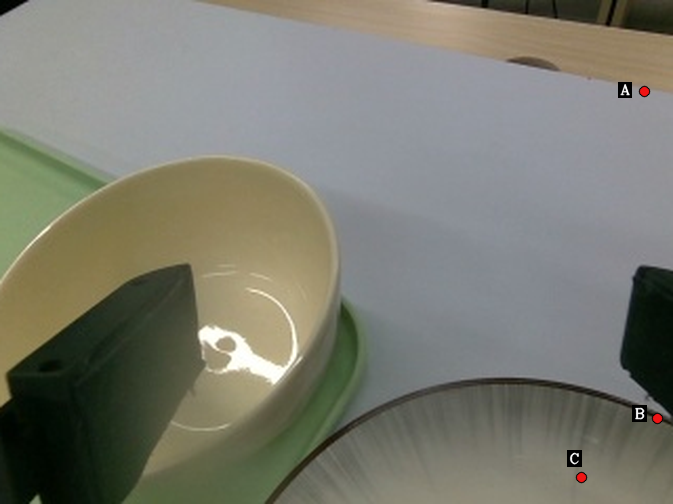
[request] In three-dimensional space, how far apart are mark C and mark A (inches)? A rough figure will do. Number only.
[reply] 9
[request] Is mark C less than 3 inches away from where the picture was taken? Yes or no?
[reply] no
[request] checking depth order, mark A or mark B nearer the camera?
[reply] mark B
